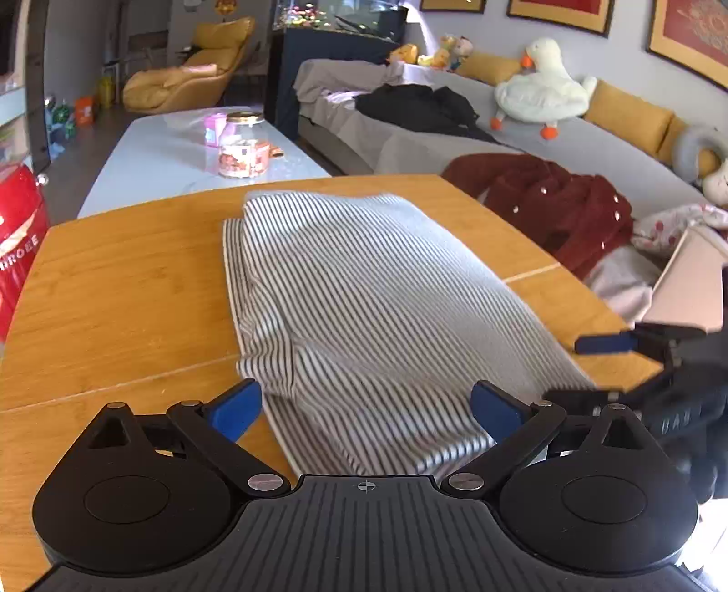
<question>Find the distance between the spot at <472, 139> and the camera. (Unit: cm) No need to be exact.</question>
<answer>127 cm</answer>
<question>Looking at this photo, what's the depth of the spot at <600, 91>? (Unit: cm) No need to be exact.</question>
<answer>105 cm</answer>
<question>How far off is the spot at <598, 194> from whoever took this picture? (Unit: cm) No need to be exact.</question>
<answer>67 cm</answer>
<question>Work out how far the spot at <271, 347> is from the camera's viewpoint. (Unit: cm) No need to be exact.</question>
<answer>18 cm</answer>
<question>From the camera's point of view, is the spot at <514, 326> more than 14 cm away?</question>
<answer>yes</answer>
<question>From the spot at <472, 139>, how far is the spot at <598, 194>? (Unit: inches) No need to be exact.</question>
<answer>29 in</answer>
